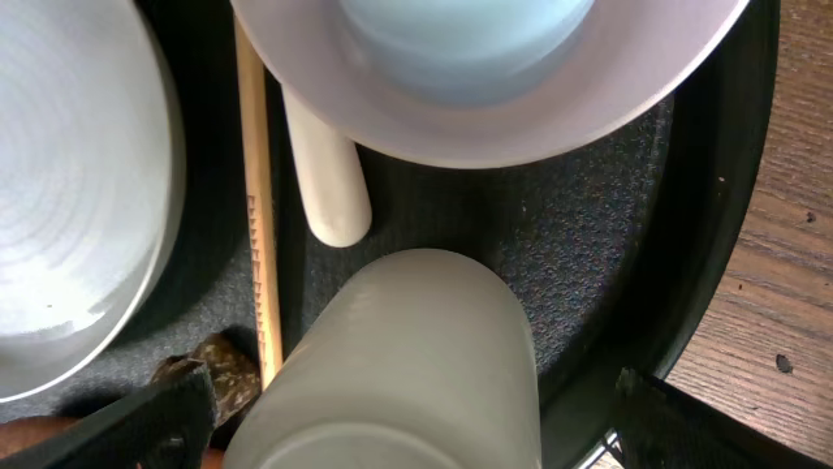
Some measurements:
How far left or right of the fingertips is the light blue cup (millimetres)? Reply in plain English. The off-center distance of the light blue cup from the gripper centerline is 17 mm to the right.
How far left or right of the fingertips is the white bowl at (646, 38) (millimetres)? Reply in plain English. The off-center distance of the white bowl at (646, 38) from the gripper centerline is 58 mm to the right.
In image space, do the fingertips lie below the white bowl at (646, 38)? Yes.
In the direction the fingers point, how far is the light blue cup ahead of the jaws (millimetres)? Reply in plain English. Looking down the gripper's axis, the fingertips are behind the light blue cup by 76 mm.
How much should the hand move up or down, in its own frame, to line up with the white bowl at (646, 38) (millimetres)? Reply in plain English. The TCP, moving up or down in the gripper's frame to center on the white bowl at (646, 38), needs to go 72 mm up.
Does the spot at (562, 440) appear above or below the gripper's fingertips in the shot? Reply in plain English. The spot at (562, 440) appears below the gripper's fingertips in the shot.
